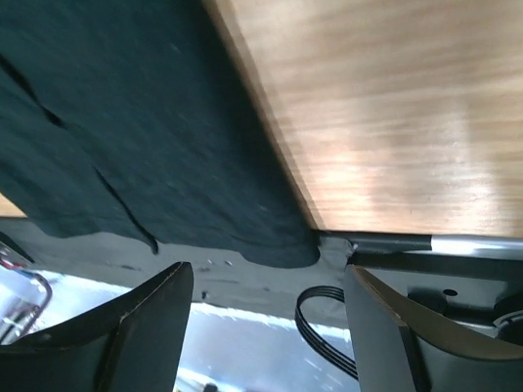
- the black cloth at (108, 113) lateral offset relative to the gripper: Left: 7 cm
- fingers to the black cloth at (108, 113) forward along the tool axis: 7 cm
